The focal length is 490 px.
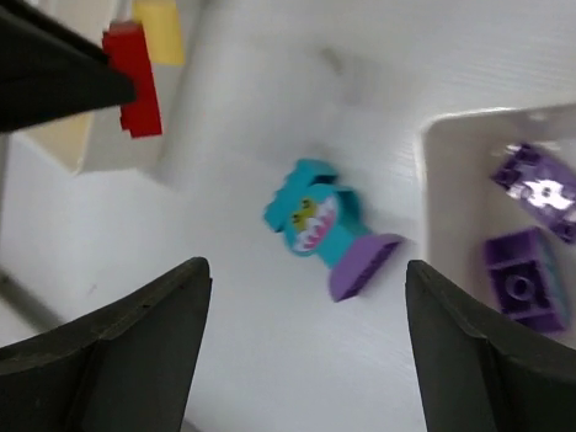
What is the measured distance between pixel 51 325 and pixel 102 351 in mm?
691

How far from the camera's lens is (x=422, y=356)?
12.1cm

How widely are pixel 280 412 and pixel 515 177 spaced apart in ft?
0.965

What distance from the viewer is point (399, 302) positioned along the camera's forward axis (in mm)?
363

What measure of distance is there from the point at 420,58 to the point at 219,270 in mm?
271

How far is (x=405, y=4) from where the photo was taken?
1.148 feet

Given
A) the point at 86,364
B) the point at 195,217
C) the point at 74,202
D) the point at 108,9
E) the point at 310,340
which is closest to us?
the point at 86,364

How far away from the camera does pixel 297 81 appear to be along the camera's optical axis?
0.414 meters

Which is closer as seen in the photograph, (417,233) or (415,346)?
(415,346)

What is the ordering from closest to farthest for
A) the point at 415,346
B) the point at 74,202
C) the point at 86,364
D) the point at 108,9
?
the point at 86,364 < the point at 415,346 < the point at 108,9 < the point at 74,202

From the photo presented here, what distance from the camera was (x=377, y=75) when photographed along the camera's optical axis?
36.7 cm

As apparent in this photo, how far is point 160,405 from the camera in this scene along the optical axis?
109 millimetres

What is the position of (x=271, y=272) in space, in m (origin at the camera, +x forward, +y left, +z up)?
(0.441, 0.014, -0.051)

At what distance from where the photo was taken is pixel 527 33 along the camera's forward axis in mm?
298

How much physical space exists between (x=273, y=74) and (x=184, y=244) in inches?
7.89

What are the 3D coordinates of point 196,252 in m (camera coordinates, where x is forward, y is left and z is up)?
(0.502, 0.092, -0.037)

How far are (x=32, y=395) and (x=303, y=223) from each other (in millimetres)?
317

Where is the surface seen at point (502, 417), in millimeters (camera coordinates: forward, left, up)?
(67, -31, -29)

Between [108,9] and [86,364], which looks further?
[108,9]

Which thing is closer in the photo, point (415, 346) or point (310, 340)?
point (415, 346)

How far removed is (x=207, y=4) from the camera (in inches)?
18.87

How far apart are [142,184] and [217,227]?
0.418 feet

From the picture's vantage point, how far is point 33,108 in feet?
0.882
